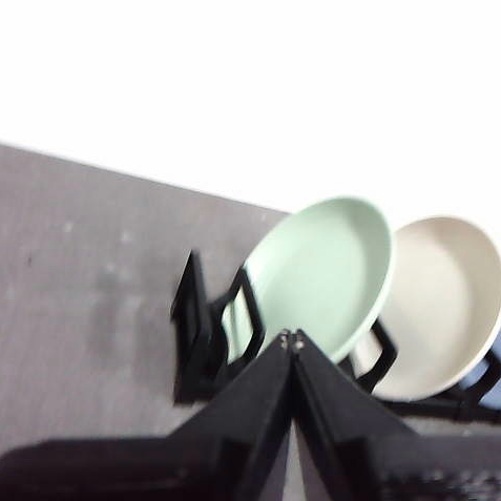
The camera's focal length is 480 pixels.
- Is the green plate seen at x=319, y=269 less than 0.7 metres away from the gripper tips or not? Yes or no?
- Yes.
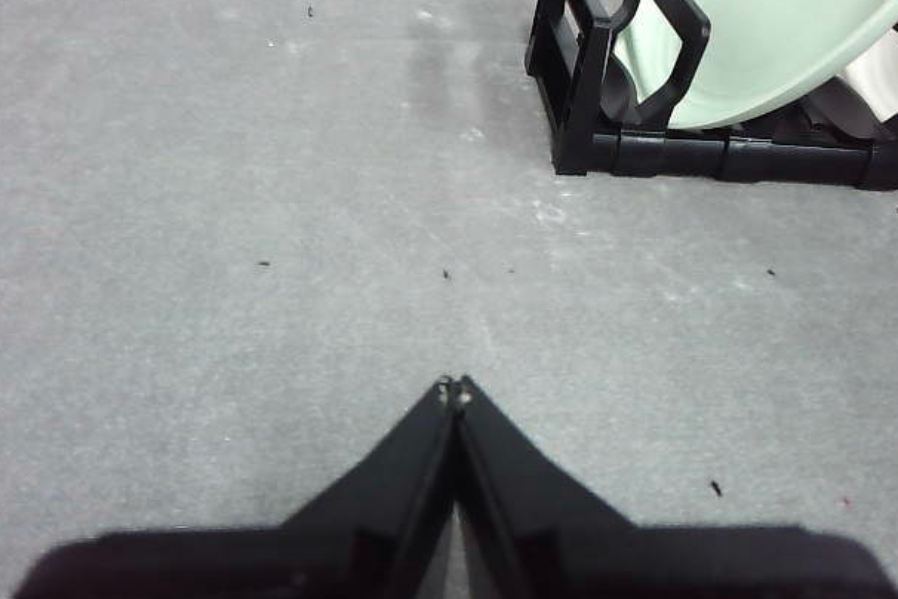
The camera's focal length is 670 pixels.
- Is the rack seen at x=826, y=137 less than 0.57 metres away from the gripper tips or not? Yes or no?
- Yes.
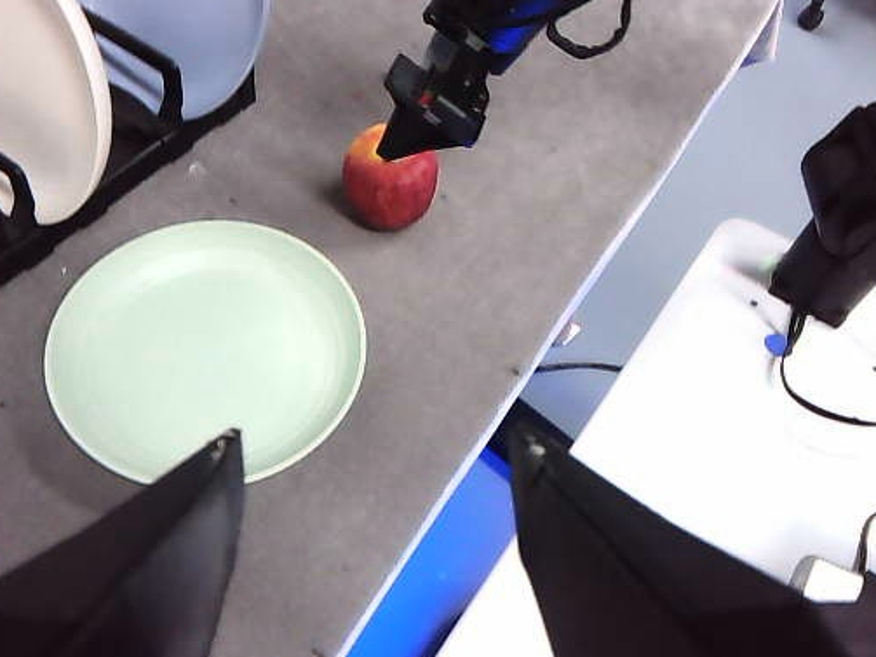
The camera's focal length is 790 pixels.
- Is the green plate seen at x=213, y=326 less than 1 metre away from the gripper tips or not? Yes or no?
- Yes.
